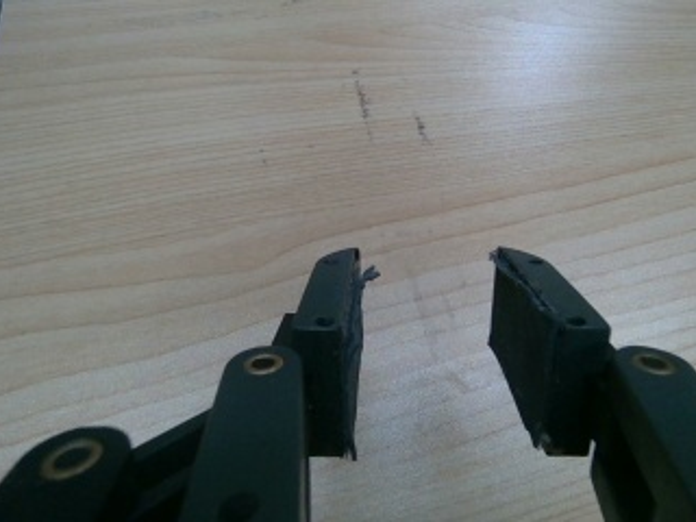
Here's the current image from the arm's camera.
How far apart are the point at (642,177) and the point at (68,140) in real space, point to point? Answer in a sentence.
As the crow flies, the point at (642,177) to the point at (68,140) is 0.224m.
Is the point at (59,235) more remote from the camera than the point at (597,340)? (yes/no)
Yes.
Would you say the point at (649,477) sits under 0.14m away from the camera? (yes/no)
Yes.
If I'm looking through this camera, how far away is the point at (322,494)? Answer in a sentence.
From the lens, the point at (322,494) is about 0.125m away.
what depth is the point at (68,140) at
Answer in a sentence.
The z-distance from the camera to the point at (68,140) is 0.188m.
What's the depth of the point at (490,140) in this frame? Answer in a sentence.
The camera sees the point at (490,140) at a depth of 0.186m.
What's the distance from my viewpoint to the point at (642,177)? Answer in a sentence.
The depth of the point at (642,177) is 0.176m.
